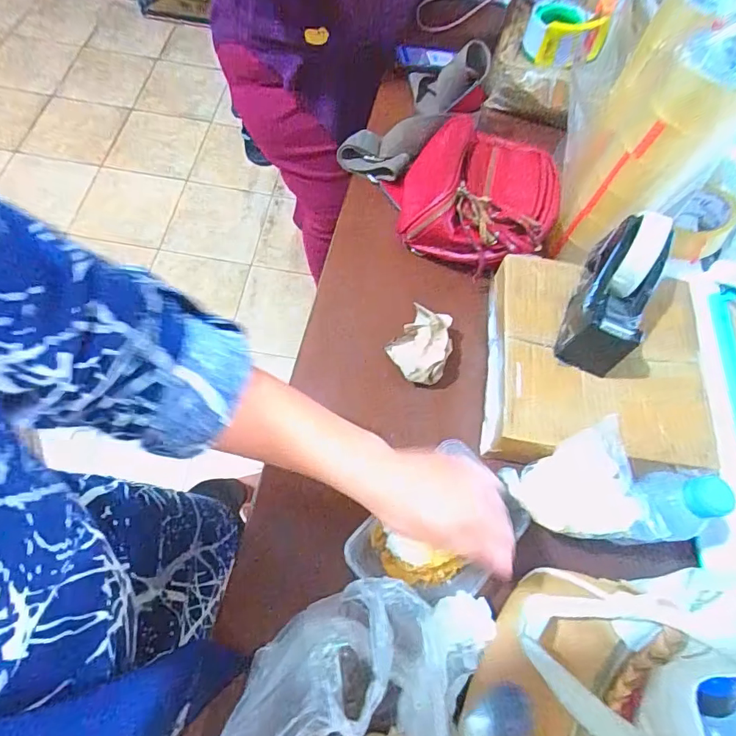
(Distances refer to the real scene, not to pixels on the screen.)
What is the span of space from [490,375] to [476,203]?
8.51 inches

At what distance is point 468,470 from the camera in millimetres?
361

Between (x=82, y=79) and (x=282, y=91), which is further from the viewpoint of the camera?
(x=82, y=79)

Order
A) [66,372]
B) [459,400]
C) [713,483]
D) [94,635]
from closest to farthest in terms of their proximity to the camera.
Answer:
[66,372] < [94,635] < [713,483] < [459,400]

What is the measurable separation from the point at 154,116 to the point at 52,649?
1943 millimetres

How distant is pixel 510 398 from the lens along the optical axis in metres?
0.473

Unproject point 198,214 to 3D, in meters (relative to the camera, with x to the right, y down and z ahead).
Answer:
(-0.575, -0.521, 1.536)

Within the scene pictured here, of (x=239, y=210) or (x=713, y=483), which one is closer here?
(x=713, y=483)

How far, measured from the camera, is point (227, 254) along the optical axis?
4.845 ft

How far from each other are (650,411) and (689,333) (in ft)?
0.361

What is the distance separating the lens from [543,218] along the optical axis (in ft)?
1.892

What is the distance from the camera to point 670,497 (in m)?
0.404

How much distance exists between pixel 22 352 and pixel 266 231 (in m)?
1.437

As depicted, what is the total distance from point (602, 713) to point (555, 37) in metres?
0.818

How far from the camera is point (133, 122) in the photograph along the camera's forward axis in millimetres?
1693

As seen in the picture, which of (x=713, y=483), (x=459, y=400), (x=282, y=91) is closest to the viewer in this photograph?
(x=713, y=483)

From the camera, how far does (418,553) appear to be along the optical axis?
0.433 meters

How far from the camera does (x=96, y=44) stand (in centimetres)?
182.1

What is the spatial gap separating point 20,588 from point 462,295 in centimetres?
53.1

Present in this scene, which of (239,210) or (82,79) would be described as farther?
(82,79)

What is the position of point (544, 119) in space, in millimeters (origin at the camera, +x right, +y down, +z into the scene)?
(300, -424, 771)

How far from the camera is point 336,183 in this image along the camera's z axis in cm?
94.7

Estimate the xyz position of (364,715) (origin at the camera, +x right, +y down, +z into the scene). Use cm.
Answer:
(-0.3, 24.9, 32.5)
